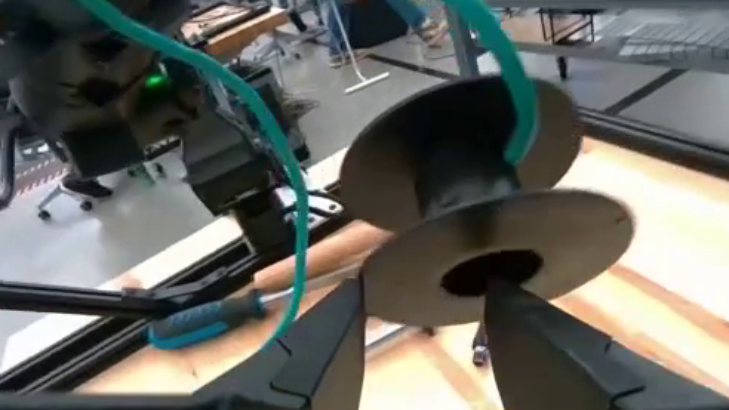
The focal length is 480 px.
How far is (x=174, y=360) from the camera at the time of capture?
489mm

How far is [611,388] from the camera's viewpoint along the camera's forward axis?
2.30 inches

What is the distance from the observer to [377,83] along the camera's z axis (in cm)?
329.0

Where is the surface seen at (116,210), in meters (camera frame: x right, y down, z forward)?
(-1.573, 0.040, 3.080)

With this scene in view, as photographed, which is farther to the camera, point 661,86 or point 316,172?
point 661,86

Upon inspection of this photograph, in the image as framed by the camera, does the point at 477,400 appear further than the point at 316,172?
No

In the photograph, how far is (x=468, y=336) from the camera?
0.385 metres

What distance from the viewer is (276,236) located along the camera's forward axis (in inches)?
21.28

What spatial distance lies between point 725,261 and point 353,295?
0.388 m

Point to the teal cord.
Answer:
(301, 215)

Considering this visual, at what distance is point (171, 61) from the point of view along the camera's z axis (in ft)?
0.942

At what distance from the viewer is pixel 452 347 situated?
1.256 ft

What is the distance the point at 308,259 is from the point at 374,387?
166 mm

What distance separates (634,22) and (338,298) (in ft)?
5.724

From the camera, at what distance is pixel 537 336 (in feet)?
0.252

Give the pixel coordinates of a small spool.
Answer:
(486, 181)

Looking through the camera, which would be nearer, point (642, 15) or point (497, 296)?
point (497, 296)

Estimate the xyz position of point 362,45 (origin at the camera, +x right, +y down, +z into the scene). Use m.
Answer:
(-0.013, -1.301, 3.953)

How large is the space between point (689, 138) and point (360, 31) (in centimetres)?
369.9
